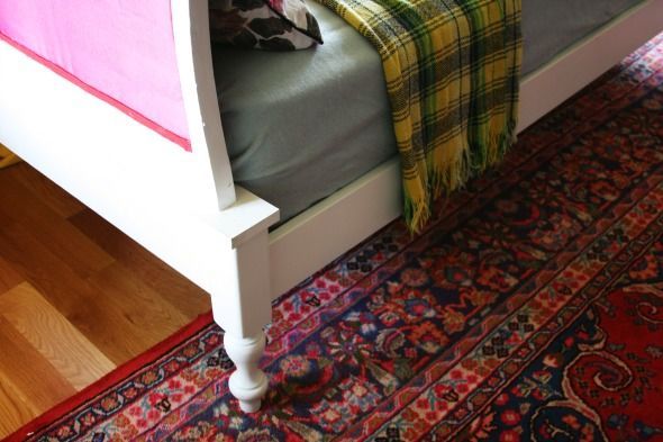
Which is closer to the camera if you compare the surface at (x=281, y=358) and the surface at (x=226, y=273)?
The surface at (x=226, y=273).
Check: the turned wooden bed leg at (x=245, y=318) nearer than 400 cm to camera?
Yep.
What distance is there between the turned wooden bed leg at (x=245, y=318) and the surface at (x=420, y=115)? Roughly is fine.
54 cm.
What's the z-distance of the surface at (x=420, y=115) from the camera? Roughly is fine.
222 cm.
What's the as-the-crow-flies distance from the surface at (x=226, y=273) to the surface at (x=281, y=358)? Roughly is fine.
41 cm.
